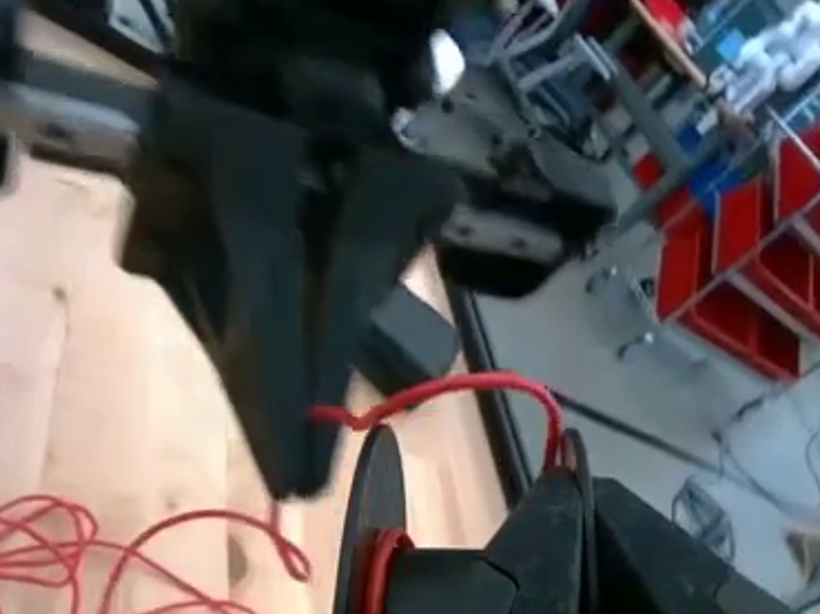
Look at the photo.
**Question:** What is the two-direction offset between the gripper axis and the black reel at (384, 559)? [millimeters] No need to be exact.
**Answer:** 31 to the left and 8 down

